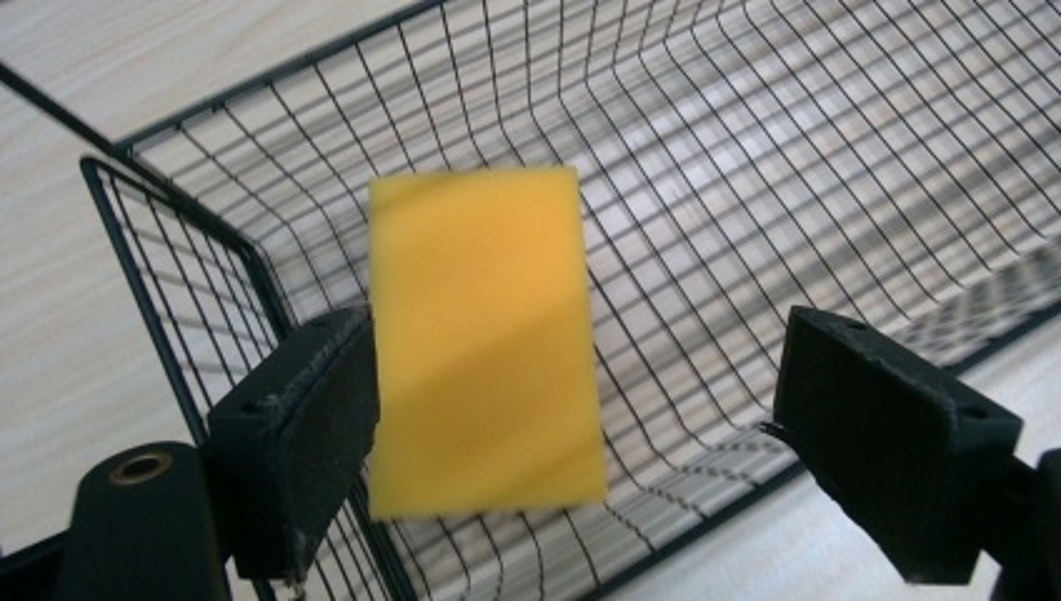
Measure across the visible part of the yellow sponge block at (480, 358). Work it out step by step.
True size ≈ 10.3 cm
Opposite edges: (469, 174), (489, 509)
Size in the image = √((489 − 469)² + (509 − 174)²) = 336 px
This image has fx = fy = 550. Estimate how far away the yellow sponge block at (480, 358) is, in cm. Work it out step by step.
Depth = focal length × true size ÷ size in the image = 550 × 10.3 ÷ 336 = 16.9 cm
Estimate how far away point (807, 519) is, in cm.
18.6
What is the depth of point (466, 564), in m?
0.183
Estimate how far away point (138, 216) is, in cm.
21.2
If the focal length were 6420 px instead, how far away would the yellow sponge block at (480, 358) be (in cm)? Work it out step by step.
Depth = focal length × true size ÷ size in the image = 6420 × 10.3 ÷ 336 = 196.8 cm
